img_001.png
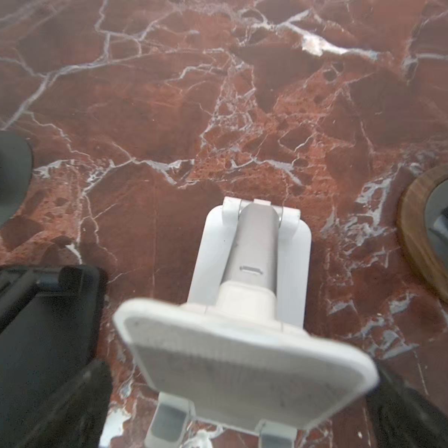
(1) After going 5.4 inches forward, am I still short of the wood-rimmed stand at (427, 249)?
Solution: no
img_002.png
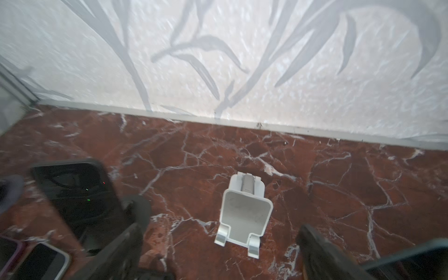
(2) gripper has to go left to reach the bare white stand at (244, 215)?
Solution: no
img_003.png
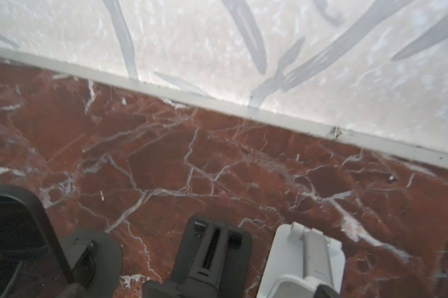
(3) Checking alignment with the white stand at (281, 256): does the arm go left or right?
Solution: right
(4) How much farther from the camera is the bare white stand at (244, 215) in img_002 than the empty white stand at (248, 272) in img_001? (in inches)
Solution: 5.0 inches
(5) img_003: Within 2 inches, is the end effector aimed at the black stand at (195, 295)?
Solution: no
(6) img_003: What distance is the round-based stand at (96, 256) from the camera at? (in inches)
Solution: 10.4 inches
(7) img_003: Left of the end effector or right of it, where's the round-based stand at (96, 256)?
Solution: left
